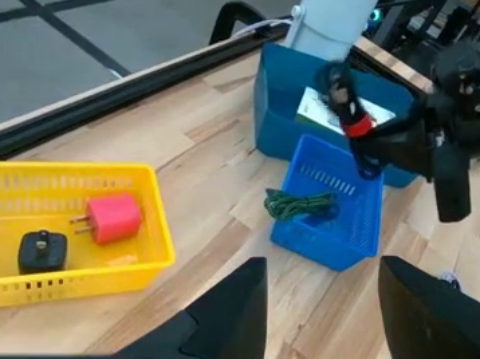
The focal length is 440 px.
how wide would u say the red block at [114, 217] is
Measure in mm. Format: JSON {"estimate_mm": 42}
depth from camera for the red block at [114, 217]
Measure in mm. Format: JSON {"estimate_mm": 382}
